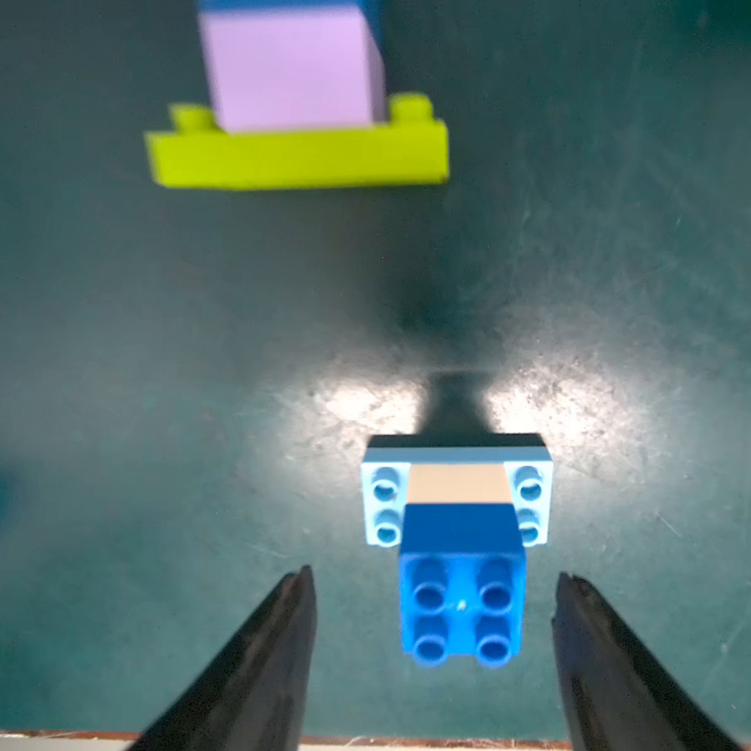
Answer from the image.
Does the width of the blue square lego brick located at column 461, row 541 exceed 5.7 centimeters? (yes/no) no
